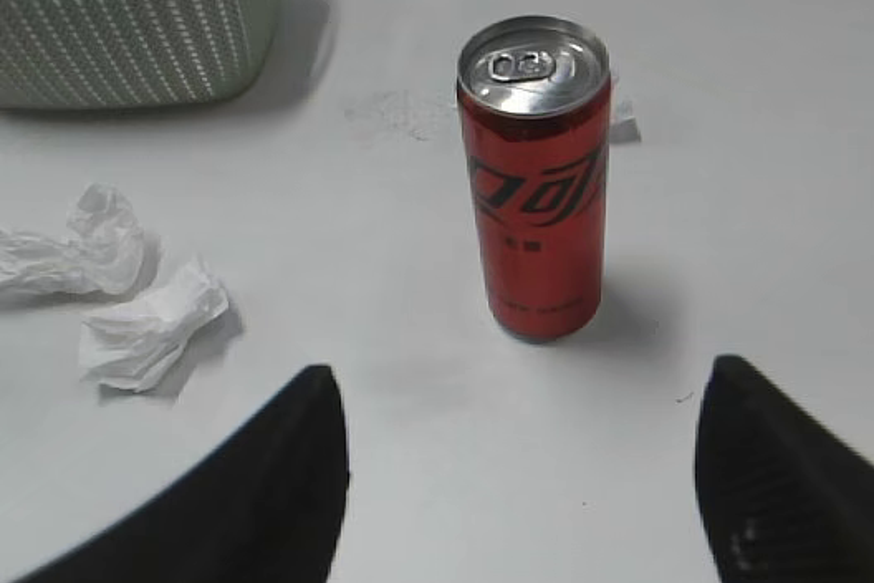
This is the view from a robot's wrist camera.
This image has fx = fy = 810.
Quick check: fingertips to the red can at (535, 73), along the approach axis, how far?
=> 18.3 centimetres.
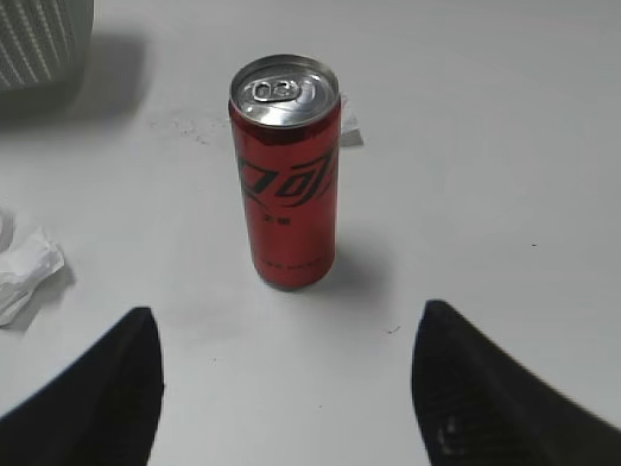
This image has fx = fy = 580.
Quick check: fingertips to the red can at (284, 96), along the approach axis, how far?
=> 18.3 centimetres.
